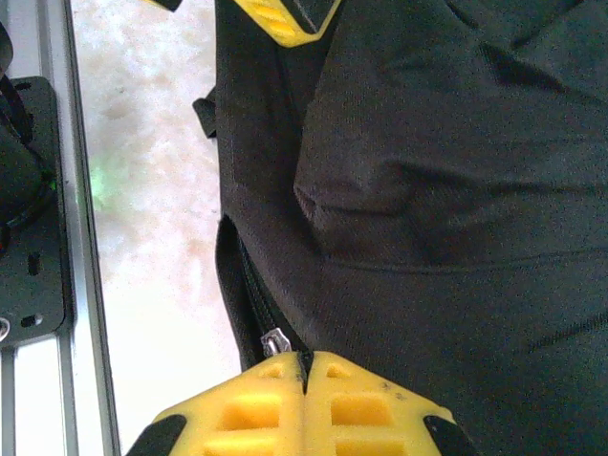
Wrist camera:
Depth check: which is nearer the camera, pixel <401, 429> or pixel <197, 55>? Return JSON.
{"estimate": "pixel <401, 429>"}
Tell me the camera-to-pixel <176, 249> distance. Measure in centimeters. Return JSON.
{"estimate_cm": 24.7}
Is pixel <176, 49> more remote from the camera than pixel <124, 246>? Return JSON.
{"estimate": true}
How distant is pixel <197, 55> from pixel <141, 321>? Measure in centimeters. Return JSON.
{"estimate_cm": 22.7}
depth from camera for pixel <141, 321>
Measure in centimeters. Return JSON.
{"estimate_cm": 22.5}
